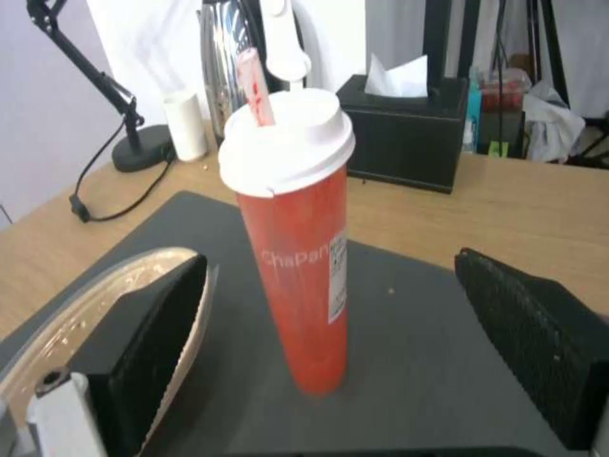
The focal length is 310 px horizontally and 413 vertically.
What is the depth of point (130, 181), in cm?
62.9
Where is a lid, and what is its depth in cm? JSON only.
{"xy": [282, 157], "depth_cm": 16.8}
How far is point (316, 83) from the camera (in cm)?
62.7
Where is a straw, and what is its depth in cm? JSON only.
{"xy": [250, 75], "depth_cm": 15.5}
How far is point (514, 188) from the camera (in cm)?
45.4
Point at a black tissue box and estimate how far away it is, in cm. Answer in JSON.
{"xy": [409, 138], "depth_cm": 45.5}
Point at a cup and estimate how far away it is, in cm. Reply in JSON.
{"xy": [183, 110], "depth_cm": 59.1}
